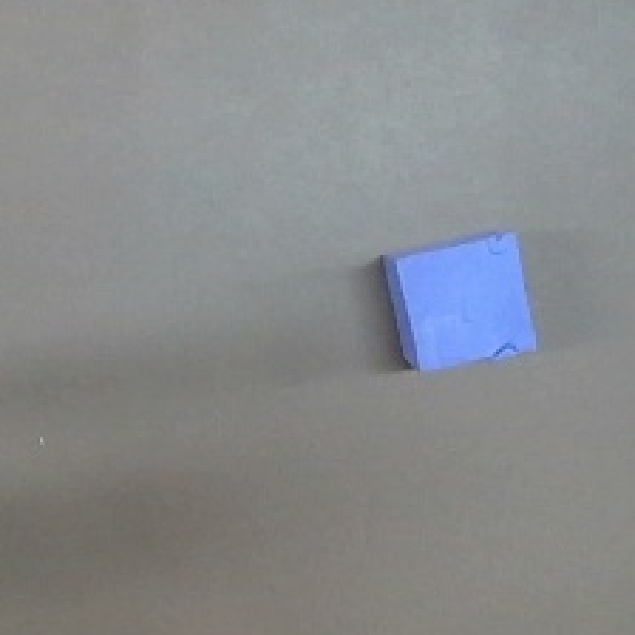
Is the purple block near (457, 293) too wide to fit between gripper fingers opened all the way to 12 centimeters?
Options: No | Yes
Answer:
No
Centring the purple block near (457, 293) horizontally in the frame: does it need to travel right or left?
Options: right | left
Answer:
left
